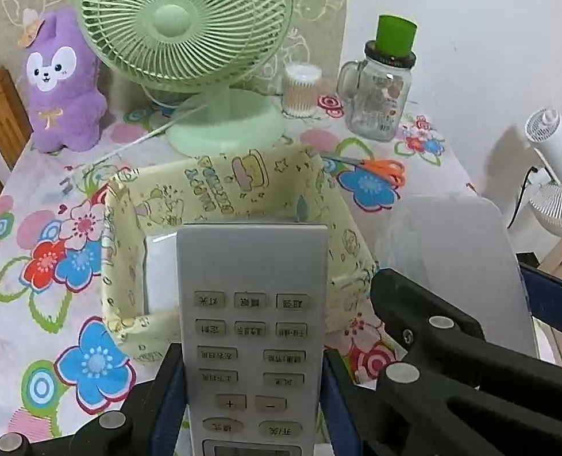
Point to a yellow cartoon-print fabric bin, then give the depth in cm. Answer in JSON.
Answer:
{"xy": [223, 195], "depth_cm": 34.4}

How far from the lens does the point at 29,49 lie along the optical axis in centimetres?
37.4

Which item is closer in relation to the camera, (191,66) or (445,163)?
(191,66)

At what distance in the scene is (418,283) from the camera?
116 millimetres

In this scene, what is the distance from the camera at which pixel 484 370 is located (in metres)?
0.067

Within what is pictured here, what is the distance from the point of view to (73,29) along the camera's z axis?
380mm

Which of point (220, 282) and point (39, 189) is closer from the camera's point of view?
point (220, 282)

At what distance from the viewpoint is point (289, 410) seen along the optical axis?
0.317 ft

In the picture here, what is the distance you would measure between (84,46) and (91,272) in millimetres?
319

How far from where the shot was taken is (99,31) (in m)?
0.285

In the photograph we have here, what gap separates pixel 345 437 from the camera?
7.0 cm

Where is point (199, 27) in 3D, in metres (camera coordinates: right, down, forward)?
(-0.070, -0.186, 0.280)

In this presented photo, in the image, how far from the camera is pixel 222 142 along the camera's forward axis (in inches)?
18.21

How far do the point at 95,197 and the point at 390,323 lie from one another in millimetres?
413

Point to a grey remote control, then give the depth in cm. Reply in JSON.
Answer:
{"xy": [251, 354], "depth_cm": 9.7}

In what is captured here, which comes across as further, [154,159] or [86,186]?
[154,159]

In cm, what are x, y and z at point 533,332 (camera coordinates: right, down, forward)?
(10.2, 3.8, 11.0)

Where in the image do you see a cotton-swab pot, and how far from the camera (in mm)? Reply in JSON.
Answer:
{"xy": [300, 89], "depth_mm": 502}

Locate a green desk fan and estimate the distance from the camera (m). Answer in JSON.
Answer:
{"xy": [189, 28], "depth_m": 0.280}

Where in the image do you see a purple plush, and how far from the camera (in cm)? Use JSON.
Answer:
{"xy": [64, 85], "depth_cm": 39.8}

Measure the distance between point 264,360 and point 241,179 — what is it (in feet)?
0.844

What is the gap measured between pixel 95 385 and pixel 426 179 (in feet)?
1.556
